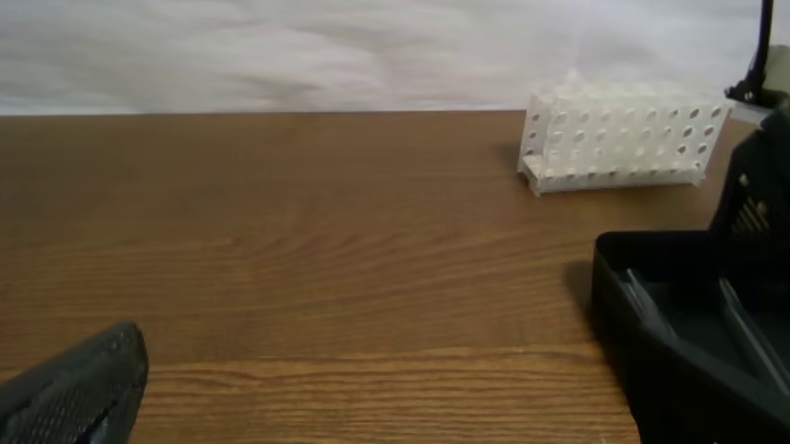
Which way must you shift to be aligned with the tray at pixel column 619, row 296: left or right?
[a] left
[b] right
Answer: b
How deep is the tray at pixel column 619, row 296 relative to the fingertips, in the gripper's pointing direction?
[a] 33.7 centimetres
[b] 16.9 centimetres
Answer: b
